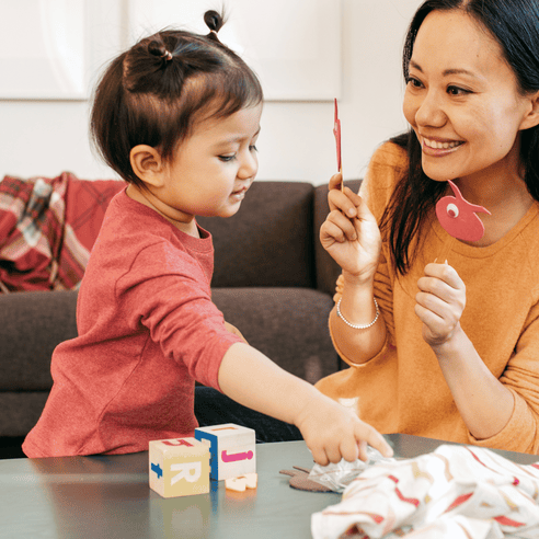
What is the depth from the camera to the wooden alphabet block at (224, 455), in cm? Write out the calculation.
Edge pixels: (194, 436), (255, 436)
Physical size across the view: about 5.6 cm
Apparent size = 255 - 194 = 61 px
Focal length: about 830 px
Distance = focal length * physical size / apparent size = 830 * 5.6 / 61 = 76.2 cm
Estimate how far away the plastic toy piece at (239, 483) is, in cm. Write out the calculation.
Edge pixels: (225, 486), (257, 479)
Physical size across the view: about 2.9 cm
Apparent size = sqrt((257 - 225)^2 + (486 - 479)^2) = 33 px
Distance = focal length * physical size / apparent size = 830 * 2.9 / 33 = 72.9 cm
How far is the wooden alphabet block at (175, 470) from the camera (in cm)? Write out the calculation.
Edge pixels: (148, 467), (210, 467)
Physical size across the view: about 5.3 cm
Apparent size = 210 - 148 = 62 px
Distance = focal length * physical size / apparent size = 830 * 5.3 / 62 = 71.0 cm
